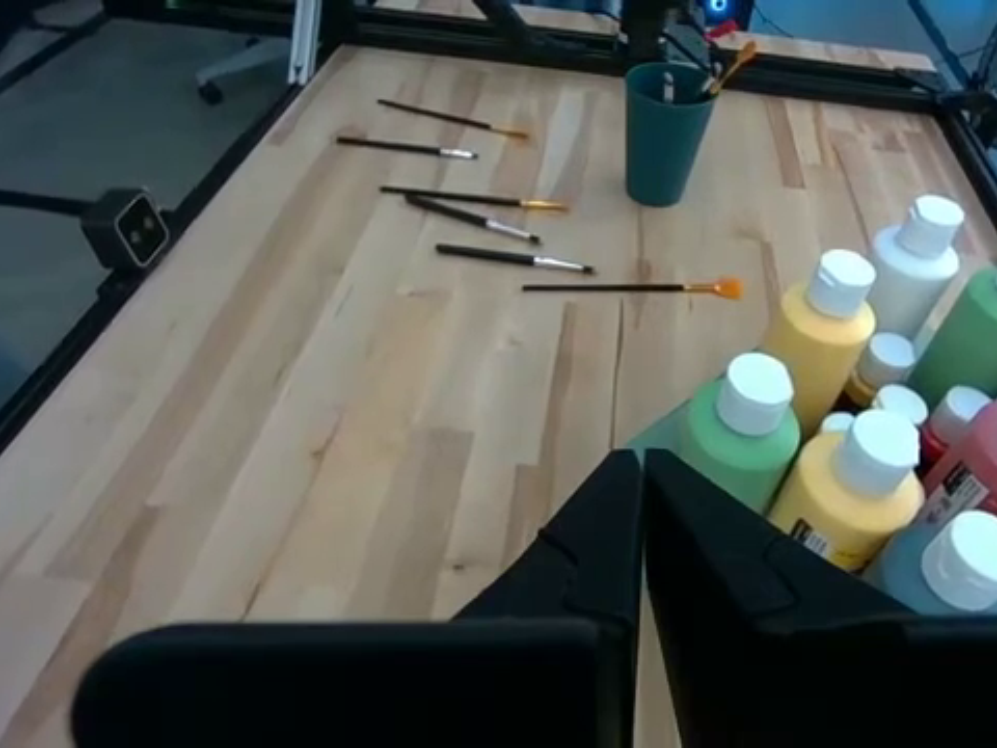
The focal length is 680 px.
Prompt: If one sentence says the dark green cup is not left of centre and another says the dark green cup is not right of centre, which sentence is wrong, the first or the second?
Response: The second

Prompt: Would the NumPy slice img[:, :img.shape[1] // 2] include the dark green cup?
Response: No

